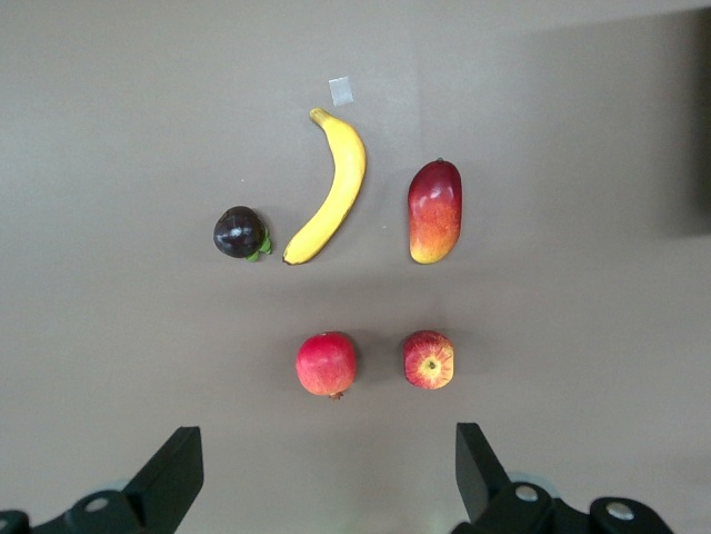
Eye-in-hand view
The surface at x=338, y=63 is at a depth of 50.8 centimeters.
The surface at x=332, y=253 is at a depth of 55.6 centimeters.
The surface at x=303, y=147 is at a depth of 53.0 centimeters.
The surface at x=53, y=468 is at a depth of 64.1 centimeters.
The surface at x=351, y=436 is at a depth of 61.1 centimeters.
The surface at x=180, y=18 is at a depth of 50.3 centimeters.
